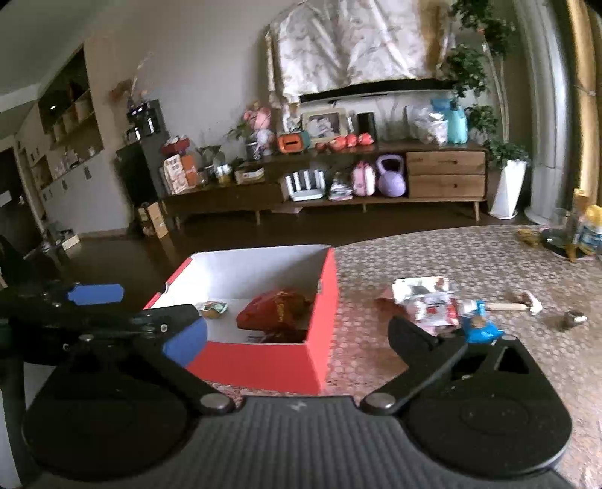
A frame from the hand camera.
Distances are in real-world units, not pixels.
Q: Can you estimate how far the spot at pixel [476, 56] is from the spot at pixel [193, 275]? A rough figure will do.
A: ~185 cm
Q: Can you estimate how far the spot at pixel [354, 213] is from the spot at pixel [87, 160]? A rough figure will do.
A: ~291 cm
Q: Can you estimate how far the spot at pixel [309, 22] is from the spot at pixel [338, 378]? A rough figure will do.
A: ~204 cm
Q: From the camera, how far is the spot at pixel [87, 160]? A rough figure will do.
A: ~241 cm
